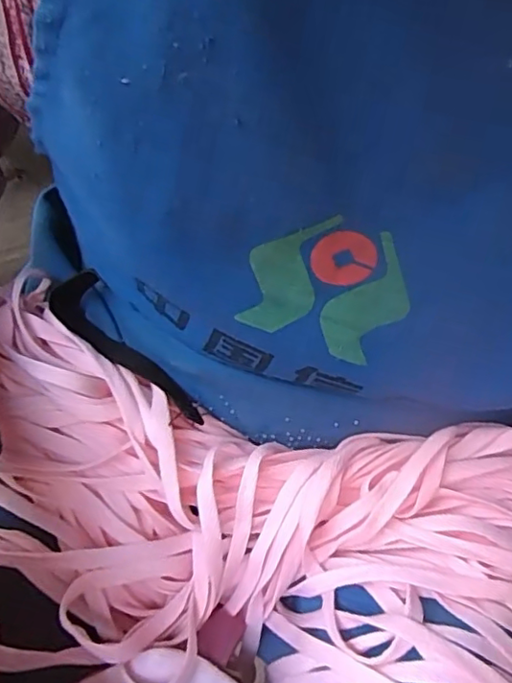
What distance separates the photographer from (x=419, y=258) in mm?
217

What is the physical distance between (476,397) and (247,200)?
5.17 inches

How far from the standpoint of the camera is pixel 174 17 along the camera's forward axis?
0.544ft

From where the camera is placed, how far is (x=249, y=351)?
256 millimetres

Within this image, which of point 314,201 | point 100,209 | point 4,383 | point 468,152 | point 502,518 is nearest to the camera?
point 468,152

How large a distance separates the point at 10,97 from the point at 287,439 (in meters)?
0.196

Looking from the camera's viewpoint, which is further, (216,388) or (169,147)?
(216,388)

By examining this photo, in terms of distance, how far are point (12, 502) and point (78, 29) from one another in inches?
7.86

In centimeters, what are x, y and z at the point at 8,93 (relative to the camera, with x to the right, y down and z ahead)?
(-10.0, -10.0, 24.1)

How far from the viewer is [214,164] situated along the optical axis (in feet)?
0.647

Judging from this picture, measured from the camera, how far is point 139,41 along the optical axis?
174 mm

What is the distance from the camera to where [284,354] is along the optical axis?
25.3 centimetres

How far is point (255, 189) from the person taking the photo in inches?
7.99

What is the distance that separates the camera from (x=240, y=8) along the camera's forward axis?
0.159 meters

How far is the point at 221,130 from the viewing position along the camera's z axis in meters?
0.187

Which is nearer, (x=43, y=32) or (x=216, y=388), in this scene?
(x=43, y=32)

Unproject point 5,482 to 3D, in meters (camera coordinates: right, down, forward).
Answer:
(-0.115, 0.064, 0.275)

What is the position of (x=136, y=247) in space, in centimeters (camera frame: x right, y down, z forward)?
(-4.8, -3.8, 23.8)

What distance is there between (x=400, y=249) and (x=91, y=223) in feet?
0.423

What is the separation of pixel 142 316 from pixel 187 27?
14.1cm

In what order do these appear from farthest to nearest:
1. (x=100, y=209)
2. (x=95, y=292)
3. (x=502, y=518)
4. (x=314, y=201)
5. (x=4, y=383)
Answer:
1. (x=95, y=292)
2. (x=4, y=383)
3. (x=502, y=518)
4. (x=100, y=209)
5. (x=314, y=201)

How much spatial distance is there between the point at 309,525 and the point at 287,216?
5.42 inches
